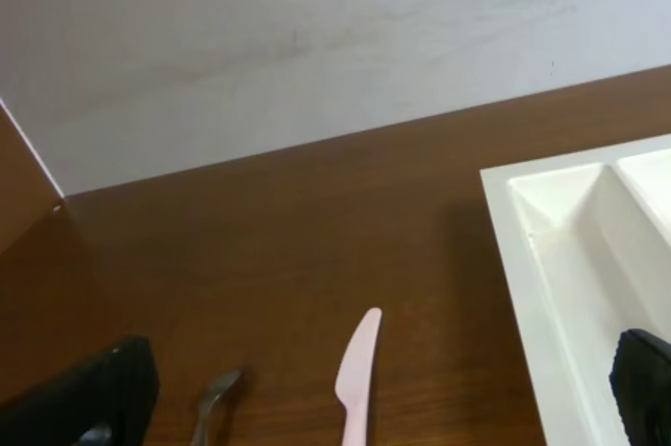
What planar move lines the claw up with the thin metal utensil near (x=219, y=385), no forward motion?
left 10.9cm, then down 17.9cm
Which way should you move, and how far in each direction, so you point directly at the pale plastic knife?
left 2.2cm, then down 16.4cm
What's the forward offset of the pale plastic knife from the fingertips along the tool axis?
13.7cm
